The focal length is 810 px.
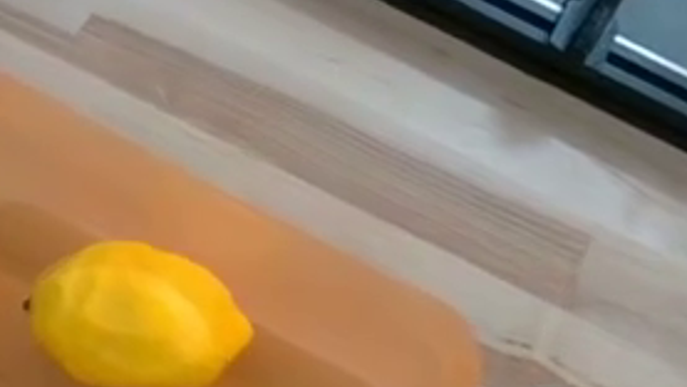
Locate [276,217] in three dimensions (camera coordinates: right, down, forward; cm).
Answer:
(-2.6, 1.0, 31.5)

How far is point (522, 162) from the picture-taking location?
13.81 inches

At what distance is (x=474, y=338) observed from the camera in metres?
0.311

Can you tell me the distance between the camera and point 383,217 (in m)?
0.325

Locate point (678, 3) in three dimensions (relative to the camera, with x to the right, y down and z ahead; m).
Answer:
(0.637, -0.357, 1.644)

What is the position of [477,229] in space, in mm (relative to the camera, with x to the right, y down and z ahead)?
(54, 15, 332)

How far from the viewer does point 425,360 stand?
30.3 cm

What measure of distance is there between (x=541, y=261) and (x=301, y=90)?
0.121 metres

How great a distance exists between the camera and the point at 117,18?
0.337 m

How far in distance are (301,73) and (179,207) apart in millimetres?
80

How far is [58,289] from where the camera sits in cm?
24.3

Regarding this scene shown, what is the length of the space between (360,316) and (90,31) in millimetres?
160

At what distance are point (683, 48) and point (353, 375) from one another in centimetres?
148.2

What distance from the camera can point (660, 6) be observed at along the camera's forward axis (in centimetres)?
163.1

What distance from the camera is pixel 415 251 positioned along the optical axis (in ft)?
1.056

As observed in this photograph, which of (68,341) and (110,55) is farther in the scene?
(110,55)

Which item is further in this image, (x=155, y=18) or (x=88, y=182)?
(x=155, y=18)

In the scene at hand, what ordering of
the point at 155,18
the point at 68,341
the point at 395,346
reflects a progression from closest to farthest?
1. the point at 68,341
2. the point at 395,346
3. the point at 155,18

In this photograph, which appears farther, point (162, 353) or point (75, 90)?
point (75, 90)

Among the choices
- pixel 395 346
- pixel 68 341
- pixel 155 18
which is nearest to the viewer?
pixel 68 341

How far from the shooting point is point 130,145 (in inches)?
12.36

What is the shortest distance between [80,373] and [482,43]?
22.5 centimetres

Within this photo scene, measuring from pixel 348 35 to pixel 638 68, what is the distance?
0.126m
